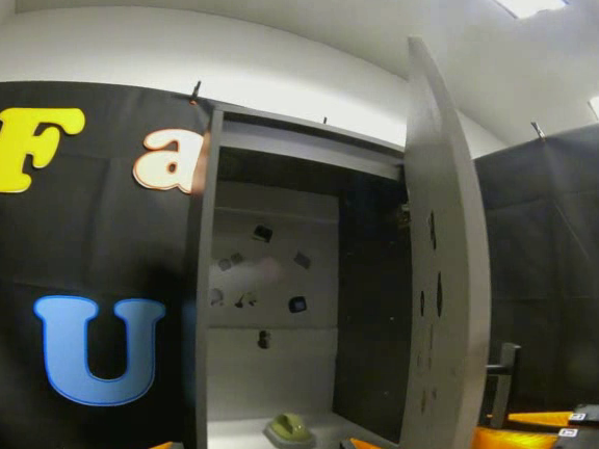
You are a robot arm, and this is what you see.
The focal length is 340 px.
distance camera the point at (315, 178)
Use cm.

70.0 cm

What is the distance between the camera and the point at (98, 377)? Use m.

0.595 m

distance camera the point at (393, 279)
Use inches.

24.4 in

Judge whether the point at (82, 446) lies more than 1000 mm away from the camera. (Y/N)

N

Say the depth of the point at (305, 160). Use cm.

57.0 cm

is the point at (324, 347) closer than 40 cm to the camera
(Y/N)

N

